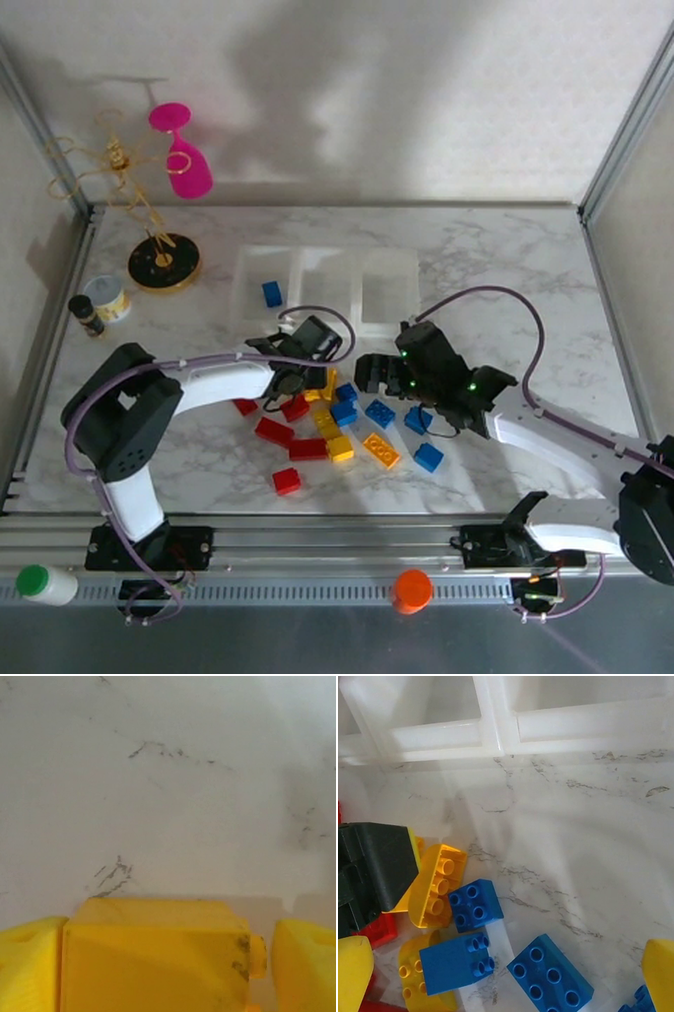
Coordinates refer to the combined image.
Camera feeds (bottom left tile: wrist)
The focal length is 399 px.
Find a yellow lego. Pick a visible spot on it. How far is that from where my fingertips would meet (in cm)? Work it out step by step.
Where the fingertips would meet: at (173, 938), depth ≈ 9.5 cm
Yellow lego: at (150, 978), depth ≈ 8.3 cm
Forward = object depth - fingertip depth = 8.3 - 9.5 = -1.2 cm
Right of the fingertips ≈ -0.5 cm
Down from the fingertips ≈ 0.5 cm
Distance = √(forward² + right² + down²) = √((-1.2)² + (-0.5)² + 0.5²) = 1.4 cm
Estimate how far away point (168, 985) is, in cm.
8.3
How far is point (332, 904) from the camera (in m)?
0.114
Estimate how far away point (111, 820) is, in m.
0.112
